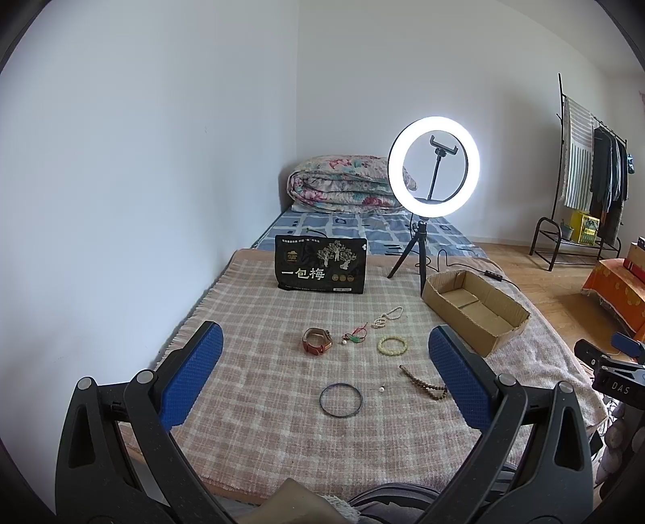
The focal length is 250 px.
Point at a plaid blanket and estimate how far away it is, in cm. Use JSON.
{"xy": [256, 428], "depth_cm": 30.3}
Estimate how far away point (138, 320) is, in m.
0.37
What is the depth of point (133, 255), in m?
0.36
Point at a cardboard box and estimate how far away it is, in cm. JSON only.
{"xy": [480, 312], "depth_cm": 54.7}
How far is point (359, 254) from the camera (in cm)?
63.1
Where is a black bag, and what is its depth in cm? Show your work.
Pixel: (307, 263)
Opposite edges: (274, 262), (365, 266)
Size in the image = sqrt((365 - 274)^2 + (266 - 262)^2) = 91 px
Real size ≈ 23.8 cm
Distance = focal length * real size / size in the image = 250 * 23.8 / 91 = 65.4 cm
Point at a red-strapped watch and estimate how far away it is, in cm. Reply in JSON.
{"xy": [314, 333], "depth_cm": 50.7}
